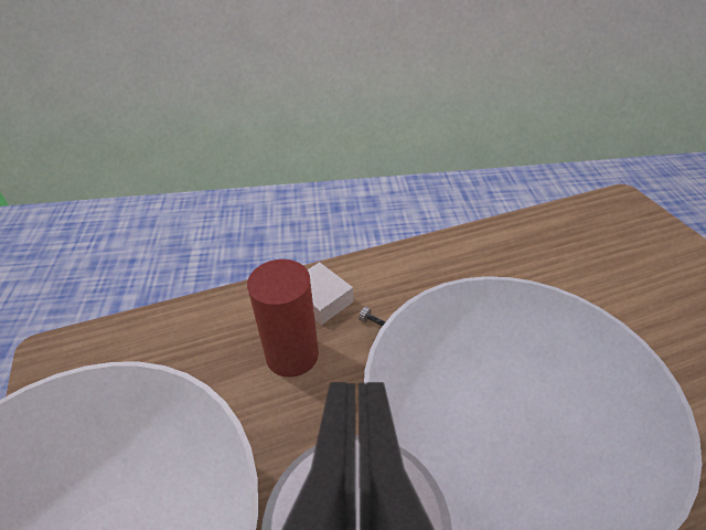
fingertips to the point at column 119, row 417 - Left: 14 cm, down: 11 cm, forward: 15 cm.
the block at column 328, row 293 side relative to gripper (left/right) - Left.
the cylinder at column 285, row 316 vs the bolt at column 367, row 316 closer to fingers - The cylinder.
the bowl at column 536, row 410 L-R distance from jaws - Right: 12 cm.
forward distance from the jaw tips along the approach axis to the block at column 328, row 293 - 26 cm.
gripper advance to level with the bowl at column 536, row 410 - 18 cm.
